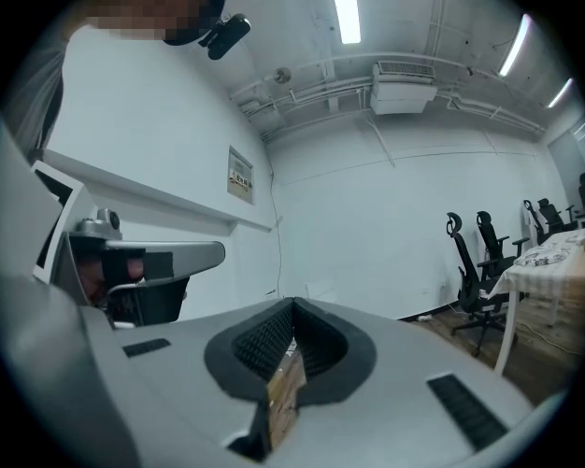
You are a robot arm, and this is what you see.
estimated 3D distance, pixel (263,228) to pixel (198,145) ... 3.6 ft
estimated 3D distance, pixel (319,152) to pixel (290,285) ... 6.0 ft
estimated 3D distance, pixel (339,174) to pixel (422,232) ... 4.0 ft
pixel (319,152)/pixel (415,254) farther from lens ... pixel (319,152)
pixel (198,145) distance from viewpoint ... 2.6 ft
